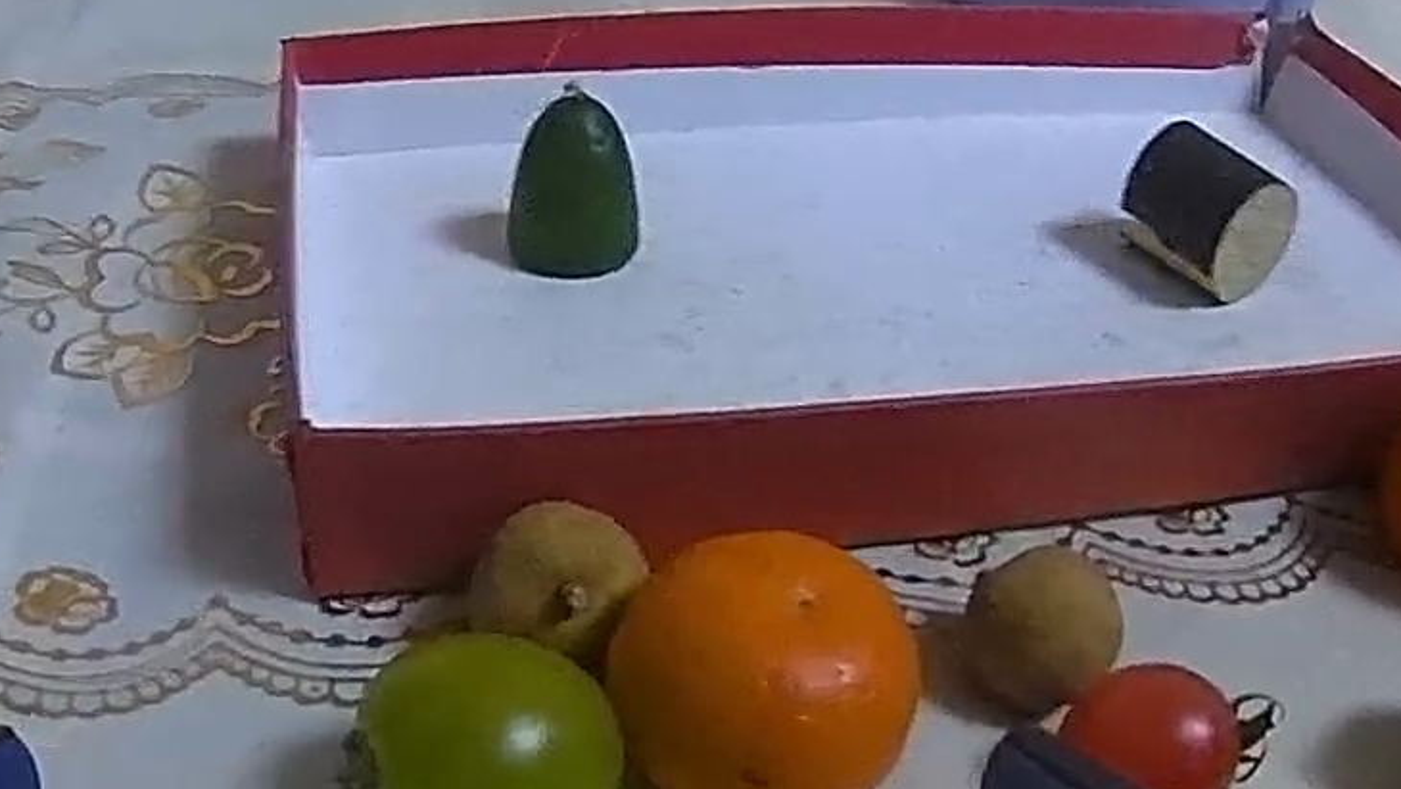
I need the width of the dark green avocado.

around 1.1 inches

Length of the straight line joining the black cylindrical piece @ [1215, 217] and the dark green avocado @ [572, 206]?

around 6.1 inches

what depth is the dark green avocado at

around 12.6 inches

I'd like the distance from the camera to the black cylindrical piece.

around 12.2 inches

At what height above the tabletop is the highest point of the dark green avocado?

around 1.4 inches

